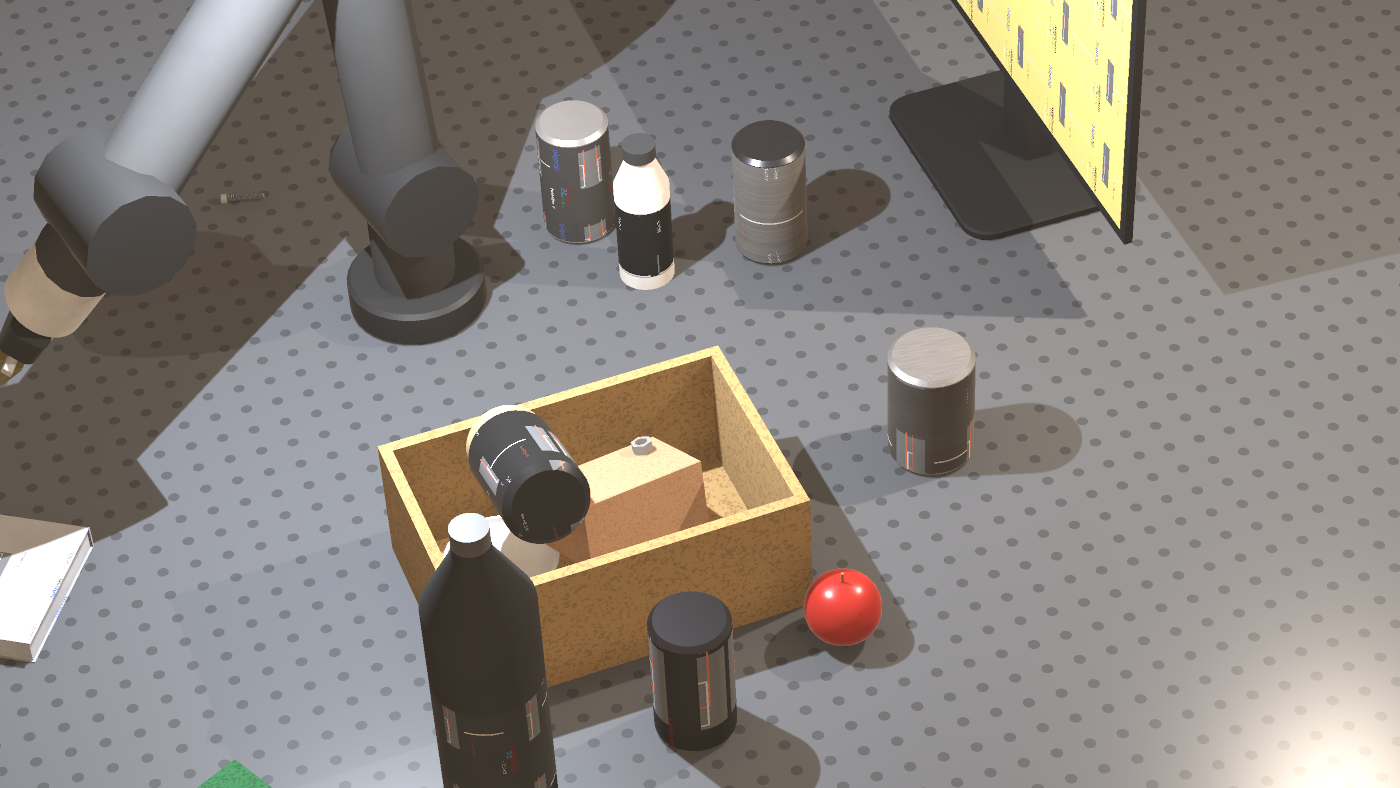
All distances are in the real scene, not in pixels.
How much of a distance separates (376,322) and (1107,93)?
0.68 m

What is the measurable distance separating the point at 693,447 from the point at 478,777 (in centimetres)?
45.0

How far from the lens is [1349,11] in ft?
11.12

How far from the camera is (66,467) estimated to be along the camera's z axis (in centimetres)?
299.6

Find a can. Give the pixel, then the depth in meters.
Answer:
[931, 400], 2.880 meters

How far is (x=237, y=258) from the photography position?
10.461ft

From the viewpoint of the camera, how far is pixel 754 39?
3396 mm

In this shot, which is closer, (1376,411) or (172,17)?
(1376,411)

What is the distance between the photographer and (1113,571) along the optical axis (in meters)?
2.85

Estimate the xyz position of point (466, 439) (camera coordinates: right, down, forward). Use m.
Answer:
(-0.192, 0.037, 2.845)

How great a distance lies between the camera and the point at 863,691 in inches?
109.07

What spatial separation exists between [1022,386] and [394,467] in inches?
22.65

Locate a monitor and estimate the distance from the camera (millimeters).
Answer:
[1036, 117], 3142 millimeters

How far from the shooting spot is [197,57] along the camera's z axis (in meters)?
2.73

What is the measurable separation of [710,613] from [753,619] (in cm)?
16.0

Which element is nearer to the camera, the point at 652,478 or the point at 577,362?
the point at 652,478

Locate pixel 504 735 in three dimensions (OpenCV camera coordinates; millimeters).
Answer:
(-146, 255, 2578)

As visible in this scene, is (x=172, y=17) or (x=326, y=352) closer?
(x=326, y=352)

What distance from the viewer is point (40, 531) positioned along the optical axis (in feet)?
9.54
